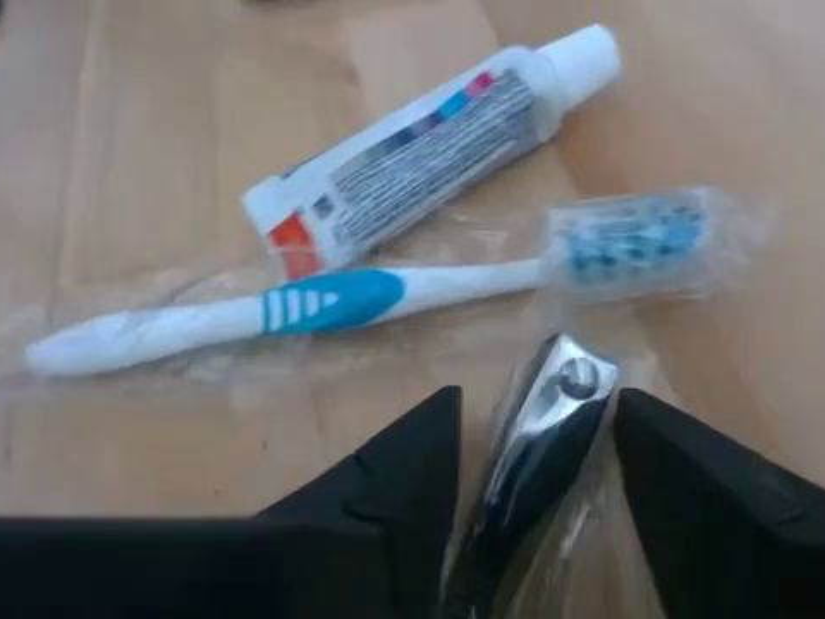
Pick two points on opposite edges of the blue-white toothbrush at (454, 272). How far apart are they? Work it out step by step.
Real size ≈ 15.7 cm
Endpoints: (90, 320), (746, 234)
Apparent size = sqrt((746 - 90)^2 + (320 - 234)^2) = 662 px
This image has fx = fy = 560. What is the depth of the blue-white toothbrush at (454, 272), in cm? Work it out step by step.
Depth = focal length * real size / apparent size = 560 * 15.7 / 662 = 13.3 cm
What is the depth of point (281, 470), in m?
0.116
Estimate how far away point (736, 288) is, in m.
0.124
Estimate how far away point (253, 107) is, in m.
0.174
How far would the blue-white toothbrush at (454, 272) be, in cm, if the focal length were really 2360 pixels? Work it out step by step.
Depth = focal length * real size / apparent size = 2360 * 15.7 / 662 = 56.0 cm
